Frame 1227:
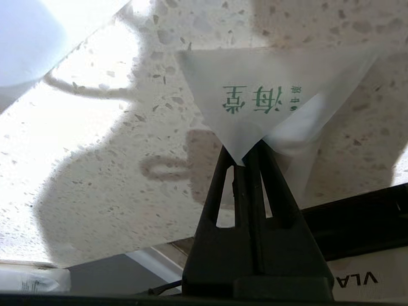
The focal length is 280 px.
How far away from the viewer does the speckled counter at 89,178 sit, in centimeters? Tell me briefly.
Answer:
Looks like 16.4 centimeters.
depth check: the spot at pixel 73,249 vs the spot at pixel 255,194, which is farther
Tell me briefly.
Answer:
The more distant is the spot at pixel 73,249.
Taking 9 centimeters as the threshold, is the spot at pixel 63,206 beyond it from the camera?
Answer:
yes
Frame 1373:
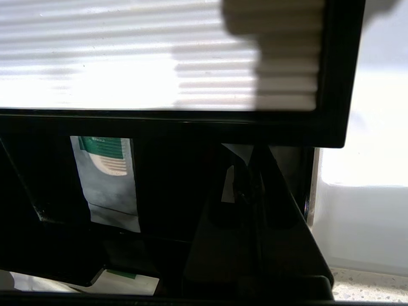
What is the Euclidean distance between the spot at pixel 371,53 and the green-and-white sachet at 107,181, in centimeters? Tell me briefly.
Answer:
Estimated: 23.2 centimeters.
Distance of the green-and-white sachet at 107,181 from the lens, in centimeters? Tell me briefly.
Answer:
The green-and-white sachet at 107,181 sits about 18.4 centimeters away.
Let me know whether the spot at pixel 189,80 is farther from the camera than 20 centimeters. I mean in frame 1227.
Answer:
no
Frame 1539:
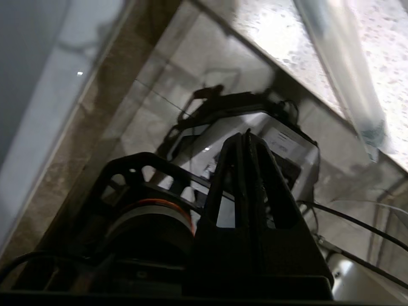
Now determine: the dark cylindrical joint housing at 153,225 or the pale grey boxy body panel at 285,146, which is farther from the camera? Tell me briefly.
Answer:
The pale grey boxy body panel is the farther one.
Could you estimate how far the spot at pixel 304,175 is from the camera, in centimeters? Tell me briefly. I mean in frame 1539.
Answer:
98.7 centimeters.
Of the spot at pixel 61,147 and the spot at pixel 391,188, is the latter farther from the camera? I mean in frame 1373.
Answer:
yes
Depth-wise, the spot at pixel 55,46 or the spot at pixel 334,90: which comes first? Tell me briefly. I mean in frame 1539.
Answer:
Going with the spot at pixel 334,90.
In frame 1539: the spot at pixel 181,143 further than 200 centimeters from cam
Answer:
no
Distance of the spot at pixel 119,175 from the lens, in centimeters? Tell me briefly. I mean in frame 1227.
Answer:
Roughly 15.7 centimeters from the viewpoint.
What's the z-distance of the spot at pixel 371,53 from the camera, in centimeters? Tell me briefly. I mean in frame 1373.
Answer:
22.5 centimeters, roughly.
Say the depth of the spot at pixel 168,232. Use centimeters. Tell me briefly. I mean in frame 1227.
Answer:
Roughly 19.0 centimeters.
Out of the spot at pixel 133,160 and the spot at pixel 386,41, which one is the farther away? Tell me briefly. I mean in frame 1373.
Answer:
The farther one is the spot at pixel 386,41.
